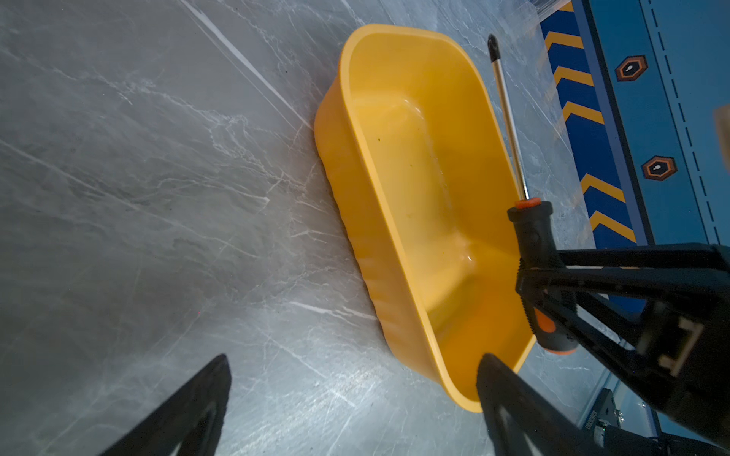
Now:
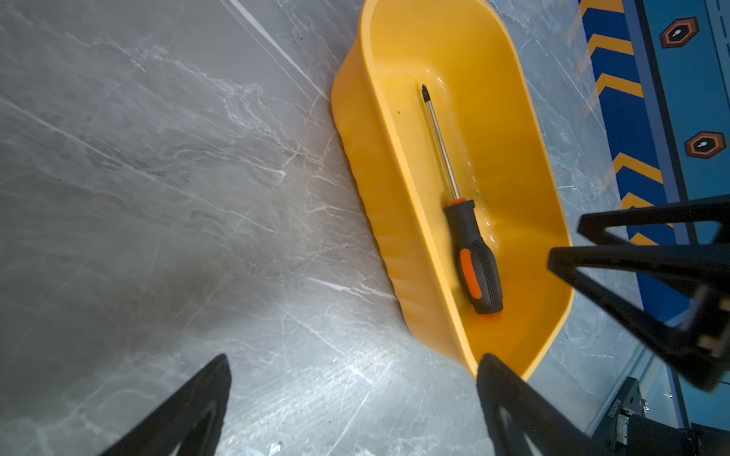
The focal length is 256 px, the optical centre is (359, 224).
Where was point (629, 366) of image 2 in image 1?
[602, 379]
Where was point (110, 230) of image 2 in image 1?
[90, 260]
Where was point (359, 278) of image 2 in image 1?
[342, 301]
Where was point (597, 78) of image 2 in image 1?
[563, 105]
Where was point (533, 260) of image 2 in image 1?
[507, 278]
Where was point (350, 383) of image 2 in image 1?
[332, 407]
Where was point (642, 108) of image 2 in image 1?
[603, 133]
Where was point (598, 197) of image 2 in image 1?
[568, 215]
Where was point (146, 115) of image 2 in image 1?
[131, 146]
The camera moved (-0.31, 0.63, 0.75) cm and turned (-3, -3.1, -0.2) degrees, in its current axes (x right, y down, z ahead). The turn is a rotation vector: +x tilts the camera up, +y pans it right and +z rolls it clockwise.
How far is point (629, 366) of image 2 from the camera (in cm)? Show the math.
Same point in image 1: (602, 379)
Lens distortion: small, but non-square pixels can throw off triangulation
Depth ≈ 44.2 cm
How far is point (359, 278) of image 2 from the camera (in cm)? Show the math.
Same point in image 1: (342, 301)
Lens distortion: small
With the camera's turn undone = (342, 301) rotated by (3, 3.1, 0.2) degrees = (356, 286)
Disparity in y = 286 - 278 = 8 px, too small to triangulate
Depth ≈ 18.5 cm
